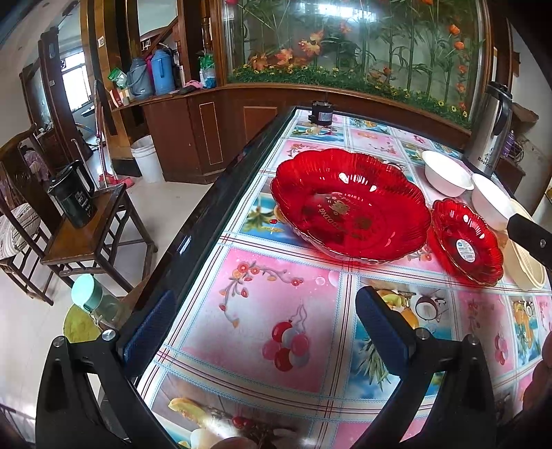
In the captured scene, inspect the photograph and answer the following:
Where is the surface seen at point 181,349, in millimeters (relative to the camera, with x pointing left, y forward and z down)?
(74, 156, 108)

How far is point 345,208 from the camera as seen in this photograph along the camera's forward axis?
0.901 ft

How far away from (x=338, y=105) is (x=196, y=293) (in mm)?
1279

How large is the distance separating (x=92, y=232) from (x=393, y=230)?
0.927 m

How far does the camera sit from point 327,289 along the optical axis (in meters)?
0.197

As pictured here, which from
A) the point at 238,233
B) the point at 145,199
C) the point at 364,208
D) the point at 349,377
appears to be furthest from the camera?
the point at 145,199

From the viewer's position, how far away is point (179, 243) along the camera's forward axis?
245 millimetres

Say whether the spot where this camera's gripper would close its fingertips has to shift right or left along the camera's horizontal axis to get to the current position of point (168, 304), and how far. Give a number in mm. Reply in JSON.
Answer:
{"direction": "left", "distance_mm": 47}

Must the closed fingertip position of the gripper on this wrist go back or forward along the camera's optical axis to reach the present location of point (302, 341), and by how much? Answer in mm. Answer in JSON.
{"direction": "forward", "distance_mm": 31}

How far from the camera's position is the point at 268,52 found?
0.982 m

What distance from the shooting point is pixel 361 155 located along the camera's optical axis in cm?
27.8

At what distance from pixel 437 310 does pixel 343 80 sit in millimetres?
1322

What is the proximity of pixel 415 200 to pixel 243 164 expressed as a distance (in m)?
0.282

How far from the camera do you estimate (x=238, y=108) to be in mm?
1247

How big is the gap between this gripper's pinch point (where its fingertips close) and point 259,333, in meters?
0.069

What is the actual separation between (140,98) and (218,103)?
647 millimetres

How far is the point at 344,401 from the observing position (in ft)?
0.384

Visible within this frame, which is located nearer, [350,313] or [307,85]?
[350,313]

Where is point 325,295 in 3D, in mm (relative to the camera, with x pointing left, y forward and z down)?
(-58, 192, 67)

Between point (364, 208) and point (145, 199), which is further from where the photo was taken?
point (145, 199)

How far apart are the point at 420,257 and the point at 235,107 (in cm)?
137.8

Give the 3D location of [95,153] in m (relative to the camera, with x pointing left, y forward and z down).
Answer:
(2.722, 2.455, -1.161)

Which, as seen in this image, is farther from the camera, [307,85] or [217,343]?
[307,85]

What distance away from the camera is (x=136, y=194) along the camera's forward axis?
1.579 meters

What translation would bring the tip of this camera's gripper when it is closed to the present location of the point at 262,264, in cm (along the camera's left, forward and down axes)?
(0.3, 9.0, 0.5)

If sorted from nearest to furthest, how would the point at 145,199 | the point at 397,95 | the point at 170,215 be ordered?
the point at 397,95 < the point at 170,215 < the point at 145,199

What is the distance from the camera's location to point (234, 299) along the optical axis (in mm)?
192
